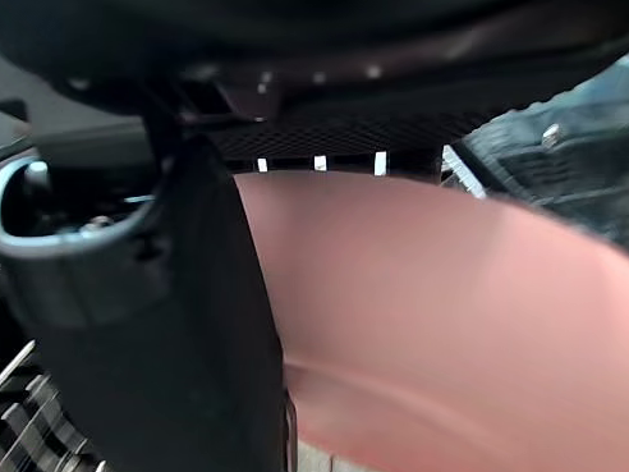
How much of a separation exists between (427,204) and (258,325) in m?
0.05

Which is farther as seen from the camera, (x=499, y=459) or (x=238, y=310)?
(x=499, y=459)

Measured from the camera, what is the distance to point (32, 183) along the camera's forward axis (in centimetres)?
4.9

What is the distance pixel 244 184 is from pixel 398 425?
0.253 ft

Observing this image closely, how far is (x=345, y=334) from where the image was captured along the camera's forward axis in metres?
0.09

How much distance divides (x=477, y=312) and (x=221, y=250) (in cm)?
6.7

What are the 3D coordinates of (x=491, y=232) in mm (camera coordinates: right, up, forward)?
(43, 1, 94)

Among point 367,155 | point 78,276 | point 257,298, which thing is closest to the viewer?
point 78,276

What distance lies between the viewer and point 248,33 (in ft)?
0.16

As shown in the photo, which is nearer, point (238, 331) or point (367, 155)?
point (238, 331)

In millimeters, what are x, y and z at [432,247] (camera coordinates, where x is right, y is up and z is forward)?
(29, -3, 93)

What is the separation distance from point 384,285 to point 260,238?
0.03m

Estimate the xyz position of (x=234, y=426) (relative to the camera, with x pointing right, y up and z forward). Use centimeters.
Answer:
(-1.2, -2.8, 5.6)

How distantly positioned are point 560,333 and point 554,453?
33 millimetres

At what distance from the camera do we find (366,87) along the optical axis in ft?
0.19

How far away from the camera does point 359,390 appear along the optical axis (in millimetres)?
94

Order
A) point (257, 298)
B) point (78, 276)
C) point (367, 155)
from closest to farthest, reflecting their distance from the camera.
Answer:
point (78, 276) < point (257, 298) < point (367, 155)

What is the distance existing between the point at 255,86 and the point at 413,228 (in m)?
0.05

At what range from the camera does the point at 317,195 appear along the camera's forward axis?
0.10 metres

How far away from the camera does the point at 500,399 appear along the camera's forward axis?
0.10 m

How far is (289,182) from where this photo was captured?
10.4 cm

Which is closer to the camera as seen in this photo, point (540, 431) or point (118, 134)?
point (118, 134)

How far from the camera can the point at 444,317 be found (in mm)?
93
